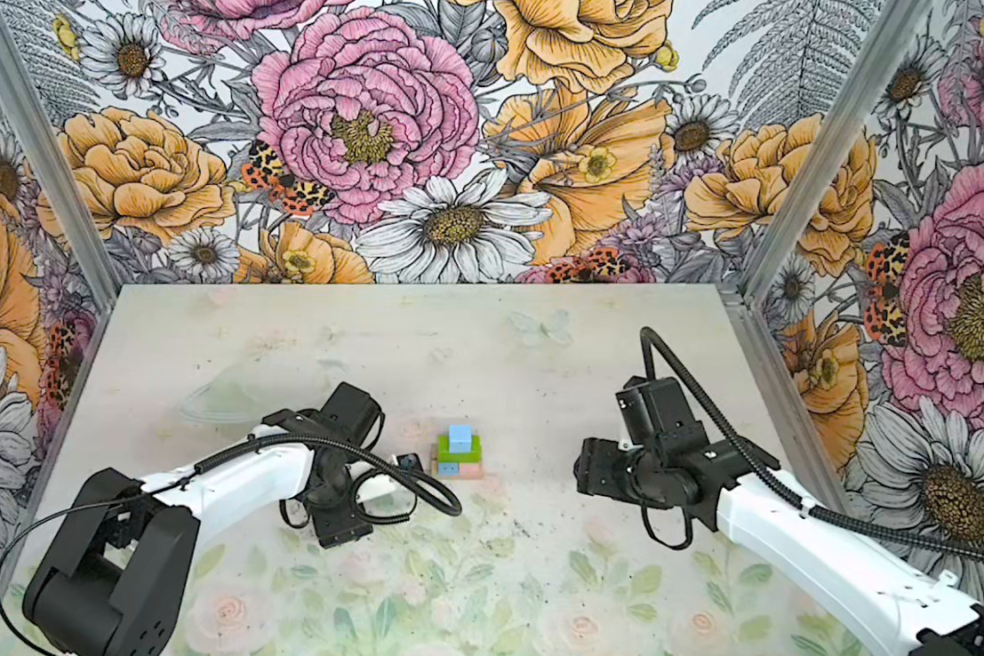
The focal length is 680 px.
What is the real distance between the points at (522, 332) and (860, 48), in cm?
62.6
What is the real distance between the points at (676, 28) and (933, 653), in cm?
80.3
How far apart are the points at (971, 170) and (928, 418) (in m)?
0.31
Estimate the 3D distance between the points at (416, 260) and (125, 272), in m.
0.53
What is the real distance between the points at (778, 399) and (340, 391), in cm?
77.7
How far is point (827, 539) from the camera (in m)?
0.51
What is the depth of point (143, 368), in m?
1.12
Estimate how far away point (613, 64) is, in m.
0.96
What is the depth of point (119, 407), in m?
1.06
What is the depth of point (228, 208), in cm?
112.8
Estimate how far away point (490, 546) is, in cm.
92.2
